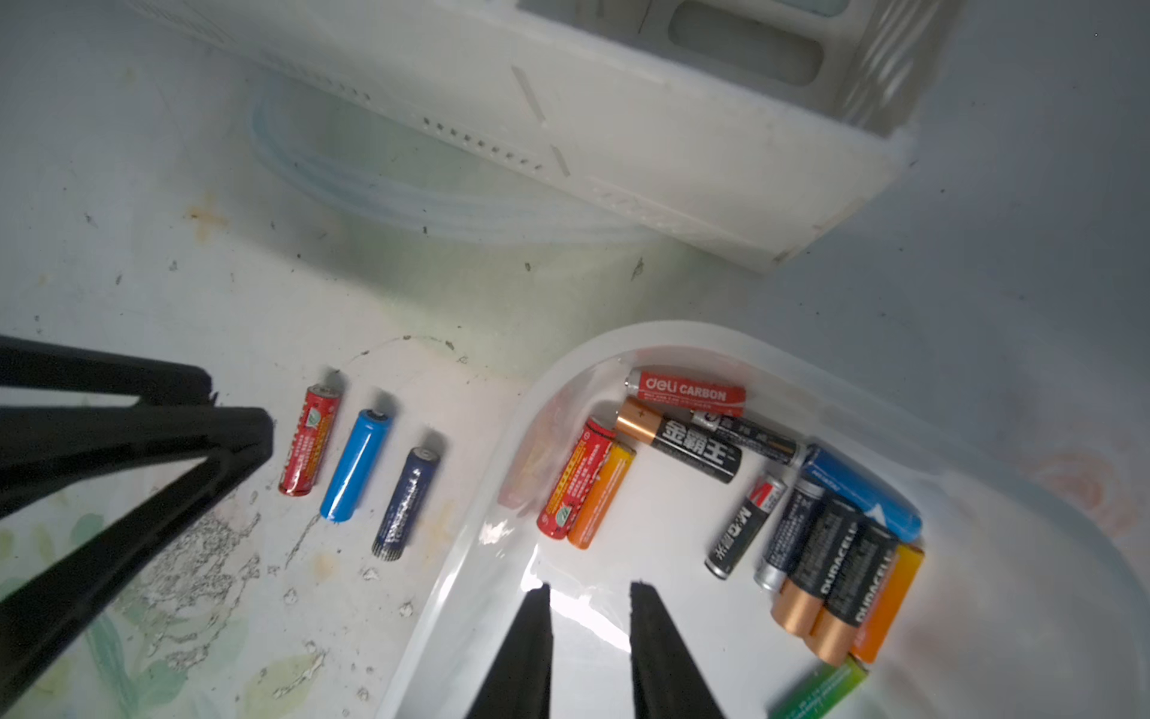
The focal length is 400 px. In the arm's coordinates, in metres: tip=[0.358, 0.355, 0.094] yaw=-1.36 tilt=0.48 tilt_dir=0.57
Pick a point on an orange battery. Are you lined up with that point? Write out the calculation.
Orange battery: pixel (608, 480)
Where the gripper would land: (610, 503)
Error right in the image ≈ 0.000 m
Error up in the image ≈ 0.008 m
Image right, in the arm's axes = (cos(yaw), sin(yaw)) = (cos(-1.36), sin(-1.36)) = (0.209, -0.978)
Image up, in the arm's axes = (-sin(yaw), cos(yaw)) = (0.978, 0.209)
Move = error right · image right + error up · image up = 0.000 · (0.209, -0.978) + 0.008 · (0.978, 0.209) = (0.008, 0.002) m
Target = tip + move = (0.358, 0.355) + (0.008, 0.002) = (0.366, 0.357) m
Length of the move = √(0.008² + 0.002²) = 0.008 m
Lined up (within 0.02 m)? 0.008 < 0.02, so yes
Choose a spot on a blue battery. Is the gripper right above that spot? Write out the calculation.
Blue battery: pixel (369, 432)
Where the gripper would land: (610, 503)
Error right in the image ≈ -0.108 m
Error up in the image ≈ 0.022 m
Image right, in the arm's axes = (cos(yaw), sin(yaw)) = (cos(-1.36), sin(-1.36)) = (0.209, -0.978)
Image up, in the arm's axes = (-sin(yaw), cos(yaw)) = (0.978, 0.209)
Move = error right · image right + error up · image up = -0.108 · (0.209, -0.978) + 0.022 · (0.978, 0.209) = (-0.001, 0.110) m
Target = tip + move = (0.358, 0.355) + (-0.001, 0.110) = (0.357, 0.465) m
Length of the move = √((-0.001)² + 0.110²) = 0.110 m
Lined up (within 0.02 m)? 0.110 ≥ 0.02, so no
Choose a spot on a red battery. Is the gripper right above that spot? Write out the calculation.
Red battery: pixel (321, 402)
Where the gripper would land: (610, 503)
Error right in the image ≈ -0.134 m
Error up in the image ≈ 0.034 m
Image right, in the arm's axes = (cos(yaw), sin(yaw)) = (cos(-1.36), sin(-1.36)) = (0.209, -0.978)
Image up, in the arm's axes = (-sin(yaw), cos(yaw)) = (0.978, 0.209)
Move = error right · image right + error up · image up = -0.134 · (0.209, -0.978) + 0.034 · (0.978, 0.209) = (0.005, 0.138) m
Target = tip + move = (0.358, 0.355) + (0.005, 0.138) = (0.363, 0.493) m
Length of the move = √(0.005² + 0.138²) = 0.138 m
Lined up (within 0.02 m)? 0.138 ≥ 0.02, so no
